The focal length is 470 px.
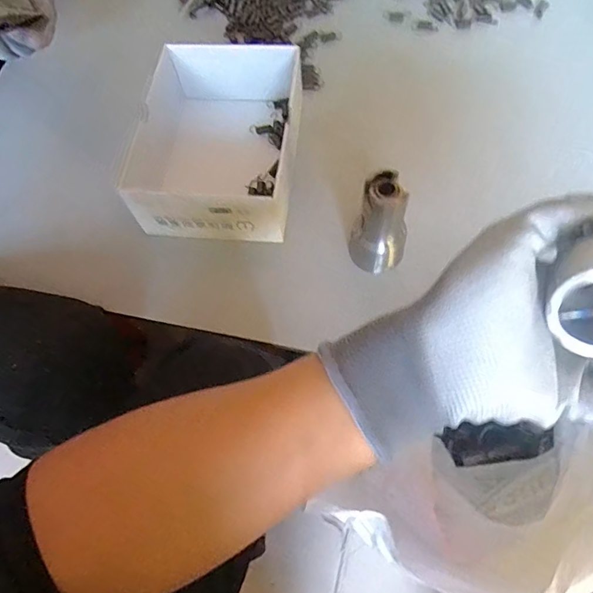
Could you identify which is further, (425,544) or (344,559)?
(344,559)

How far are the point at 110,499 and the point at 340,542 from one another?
0.59m

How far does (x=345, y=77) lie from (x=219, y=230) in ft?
0.77

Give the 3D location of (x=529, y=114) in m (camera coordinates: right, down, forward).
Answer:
(0.242, -0.189, 0.484)

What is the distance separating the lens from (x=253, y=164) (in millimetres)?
487

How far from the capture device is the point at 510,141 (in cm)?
47.6

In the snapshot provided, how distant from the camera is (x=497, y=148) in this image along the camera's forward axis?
1.562 ft

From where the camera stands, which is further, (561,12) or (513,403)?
(561,12)

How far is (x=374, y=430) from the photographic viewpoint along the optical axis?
0.22 metres

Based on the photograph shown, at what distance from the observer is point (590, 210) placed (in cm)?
22.9

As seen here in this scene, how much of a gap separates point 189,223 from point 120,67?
30.3 centimetres

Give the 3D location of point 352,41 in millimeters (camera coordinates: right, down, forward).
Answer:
(64, -292, 534)

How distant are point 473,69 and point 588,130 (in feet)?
0.44

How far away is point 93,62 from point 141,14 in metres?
0.08

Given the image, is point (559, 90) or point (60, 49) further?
point (60, 49)

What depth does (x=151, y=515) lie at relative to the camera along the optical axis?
230 mm

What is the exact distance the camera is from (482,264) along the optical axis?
0.702 ft

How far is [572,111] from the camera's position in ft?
1.57

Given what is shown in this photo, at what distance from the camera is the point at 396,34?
0.53 meters

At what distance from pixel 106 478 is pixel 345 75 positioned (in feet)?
1.52

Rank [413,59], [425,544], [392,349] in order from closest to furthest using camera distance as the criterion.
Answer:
[392,349] → [425,544] → [413,59]

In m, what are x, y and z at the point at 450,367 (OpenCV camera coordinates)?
(0.070, 0.032, 0.213)

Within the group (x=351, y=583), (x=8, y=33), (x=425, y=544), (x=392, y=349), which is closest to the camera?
(x=392, y=349)
